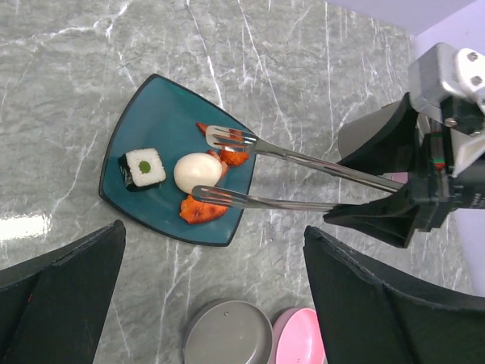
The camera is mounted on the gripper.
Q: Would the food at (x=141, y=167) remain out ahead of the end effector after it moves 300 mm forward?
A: No.
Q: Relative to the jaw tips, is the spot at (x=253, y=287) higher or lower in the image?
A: Lower.
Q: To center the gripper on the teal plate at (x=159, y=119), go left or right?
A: left
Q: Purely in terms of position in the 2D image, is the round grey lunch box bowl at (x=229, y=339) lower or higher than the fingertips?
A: Lower.
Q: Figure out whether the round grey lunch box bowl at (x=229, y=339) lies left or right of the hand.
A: right
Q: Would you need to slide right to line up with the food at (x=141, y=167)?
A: No.
